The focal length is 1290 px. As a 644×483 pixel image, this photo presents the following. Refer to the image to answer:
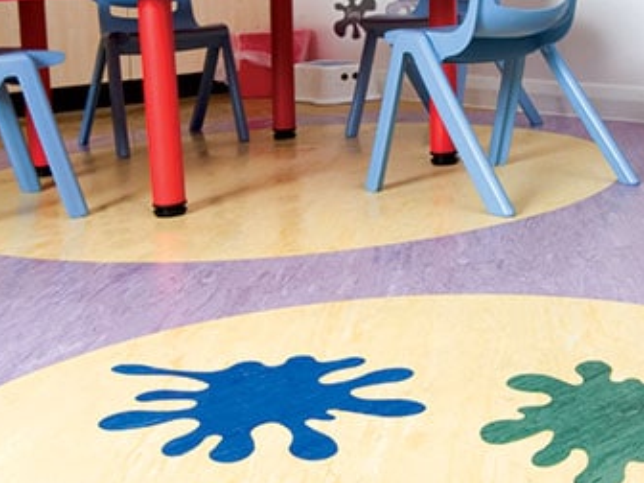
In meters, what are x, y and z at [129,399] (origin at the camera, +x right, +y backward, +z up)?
(-0.28, -1.95, -0.23)

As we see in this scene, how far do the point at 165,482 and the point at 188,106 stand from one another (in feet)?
13.8

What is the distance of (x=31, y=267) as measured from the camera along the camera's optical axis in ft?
9.22

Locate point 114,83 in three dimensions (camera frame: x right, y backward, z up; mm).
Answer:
(-686, -4318, 524)

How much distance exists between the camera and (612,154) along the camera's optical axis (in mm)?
3406

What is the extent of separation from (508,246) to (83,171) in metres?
1.73

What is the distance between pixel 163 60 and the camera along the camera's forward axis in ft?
10.4

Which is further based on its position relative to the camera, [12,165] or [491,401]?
[12,165]

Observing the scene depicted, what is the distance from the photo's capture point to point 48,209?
136 inches

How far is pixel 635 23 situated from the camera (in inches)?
179

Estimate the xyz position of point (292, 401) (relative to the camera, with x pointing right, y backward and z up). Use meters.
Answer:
(-0.04, -1.89, -0.23)

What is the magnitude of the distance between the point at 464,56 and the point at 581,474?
1.87 meters

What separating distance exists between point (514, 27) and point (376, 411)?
163 cm

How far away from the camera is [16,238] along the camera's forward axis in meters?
3.12

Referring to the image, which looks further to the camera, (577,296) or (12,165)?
(12,165)

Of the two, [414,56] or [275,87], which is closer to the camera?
[414,56]

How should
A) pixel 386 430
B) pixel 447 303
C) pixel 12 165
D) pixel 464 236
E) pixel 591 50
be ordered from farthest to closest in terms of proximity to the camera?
1. pixel 591 50
2. pixel 12 165
3. pixel 464 236
4. pixel 447 303
5. pixel 386 430

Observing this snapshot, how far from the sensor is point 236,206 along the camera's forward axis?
3378mm

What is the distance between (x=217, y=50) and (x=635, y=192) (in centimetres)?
181

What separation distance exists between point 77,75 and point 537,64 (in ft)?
6.50

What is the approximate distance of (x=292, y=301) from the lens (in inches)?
95.9

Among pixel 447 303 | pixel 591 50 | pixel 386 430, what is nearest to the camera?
pixel 386 430

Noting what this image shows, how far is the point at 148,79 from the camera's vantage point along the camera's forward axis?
3.19m
